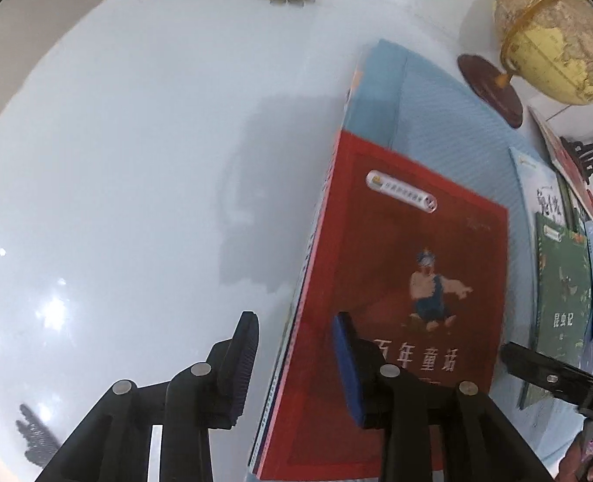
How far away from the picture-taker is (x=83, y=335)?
0.13m

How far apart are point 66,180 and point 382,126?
0.808 feet

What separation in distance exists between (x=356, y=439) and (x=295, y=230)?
131 mm

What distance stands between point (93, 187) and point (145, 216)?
5.0 centimetres

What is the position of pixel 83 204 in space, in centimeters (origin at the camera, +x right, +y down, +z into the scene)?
(-14.5, -2.7, 14.0)

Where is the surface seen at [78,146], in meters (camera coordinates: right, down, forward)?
(-0.165, -0.075, 0.144)

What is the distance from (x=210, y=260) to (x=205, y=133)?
0.293 feet

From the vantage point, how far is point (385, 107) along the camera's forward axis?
20.1 cm

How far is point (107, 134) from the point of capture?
152mm

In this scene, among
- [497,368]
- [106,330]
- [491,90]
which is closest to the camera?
[106,330]

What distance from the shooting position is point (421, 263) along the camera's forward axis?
15.2cm

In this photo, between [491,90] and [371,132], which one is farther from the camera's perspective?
[491,90]

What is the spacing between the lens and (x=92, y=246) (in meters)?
0.14

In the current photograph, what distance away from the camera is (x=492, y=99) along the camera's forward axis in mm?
253

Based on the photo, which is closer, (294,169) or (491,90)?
(294,169)

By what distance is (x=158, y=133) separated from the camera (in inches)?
6.37

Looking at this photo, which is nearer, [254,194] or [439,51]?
[254,194]

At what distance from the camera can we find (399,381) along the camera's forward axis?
0.228 ft

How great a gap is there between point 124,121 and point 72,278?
0.12m

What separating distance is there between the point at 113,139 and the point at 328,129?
16.2 centimetres

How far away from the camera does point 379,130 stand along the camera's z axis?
192 mm

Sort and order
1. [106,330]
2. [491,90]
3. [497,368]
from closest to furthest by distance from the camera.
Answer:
[106,330]
[497,368]
[491,90]

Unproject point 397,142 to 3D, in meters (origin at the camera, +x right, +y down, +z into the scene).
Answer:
(0.080, -0.079, 0.193)
